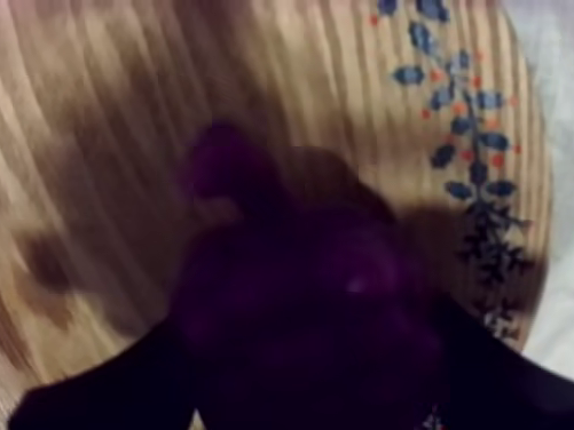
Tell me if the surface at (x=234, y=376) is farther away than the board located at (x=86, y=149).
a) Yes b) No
b)
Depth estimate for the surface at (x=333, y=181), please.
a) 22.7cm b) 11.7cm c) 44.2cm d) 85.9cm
b)
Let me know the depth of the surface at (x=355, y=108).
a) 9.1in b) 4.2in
b)
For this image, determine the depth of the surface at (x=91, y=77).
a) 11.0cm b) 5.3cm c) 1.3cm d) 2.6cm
a)
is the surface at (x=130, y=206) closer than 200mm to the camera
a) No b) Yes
b)
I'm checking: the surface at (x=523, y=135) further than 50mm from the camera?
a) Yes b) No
a)
